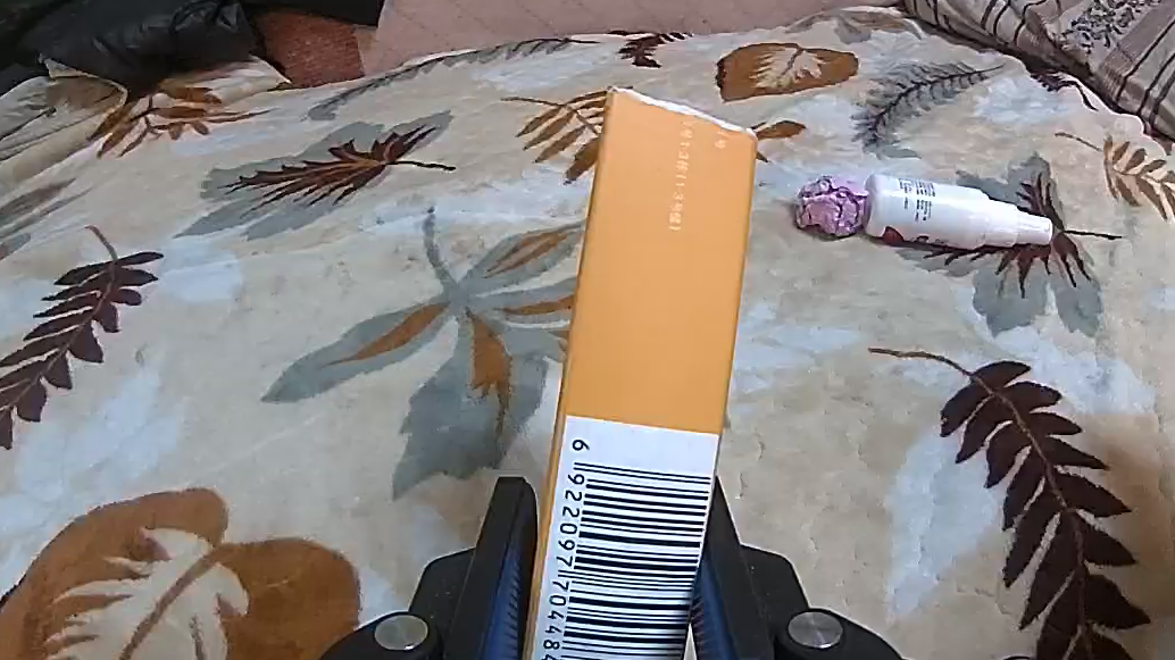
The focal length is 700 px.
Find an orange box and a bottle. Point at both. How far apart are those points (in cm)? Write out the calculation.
Orange box: at (647, 373), depth ≈ 9.6 cm
Bottle: at (906, 209), depth ≈ 29.7 cm
Gap across the image ≈ 14.2 cm
Depth gap = 29.7 - 9.6 = 20.1 cm
Straight-line distance = √(gap across the image² + depth gap²) = √(14.2² + 20.1²) = 24.6 cm
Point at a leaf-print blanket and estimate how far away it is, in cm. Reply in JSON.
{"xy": [148, 387], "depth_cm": 22.2}
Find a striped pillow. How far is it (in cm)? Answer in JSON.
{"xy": [1108, 18], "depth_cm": 49.4}
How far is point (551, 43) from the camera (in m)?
0.56
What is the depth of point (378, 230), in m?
0.30
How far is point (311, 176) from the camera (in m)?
0.36
